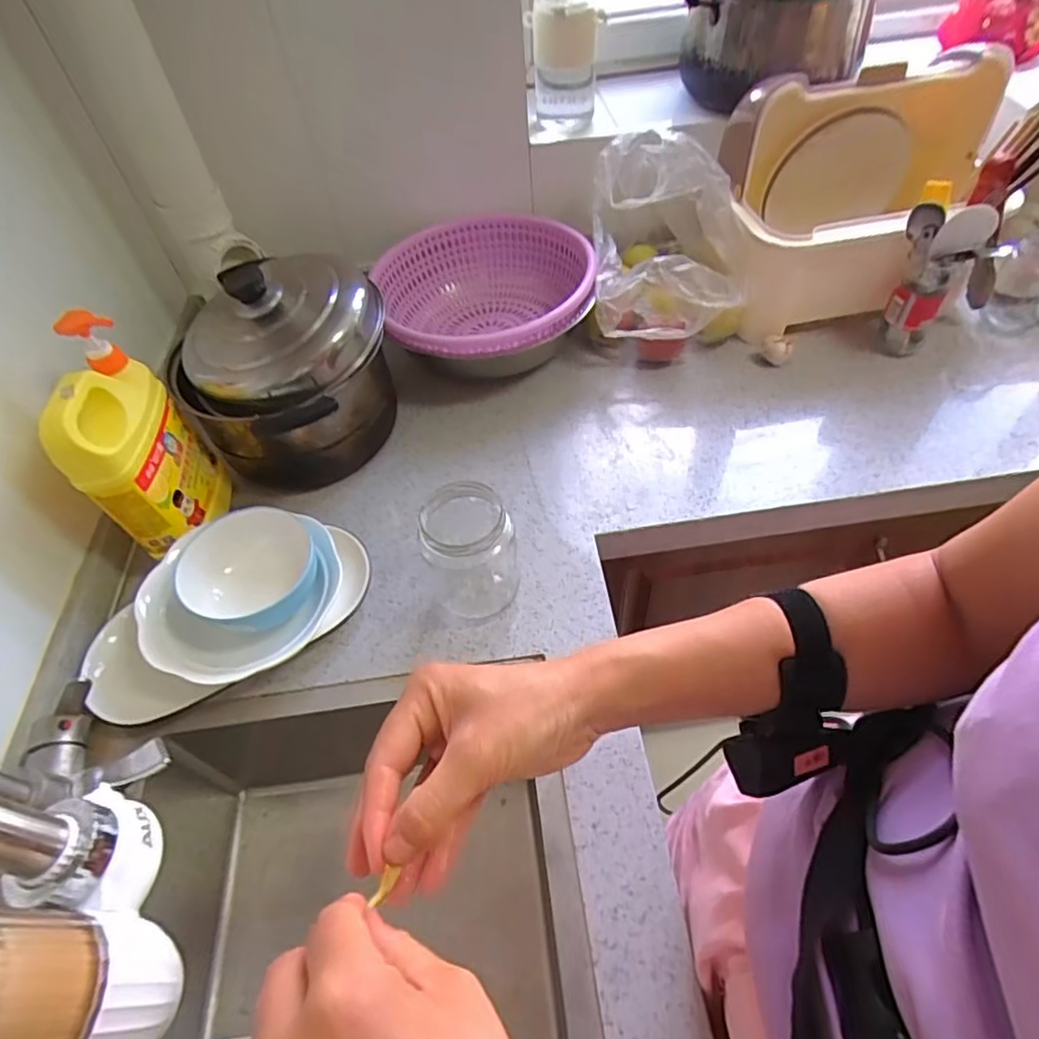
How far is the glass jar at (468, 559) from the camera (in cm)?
60.1
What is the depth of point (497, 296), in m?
0.811
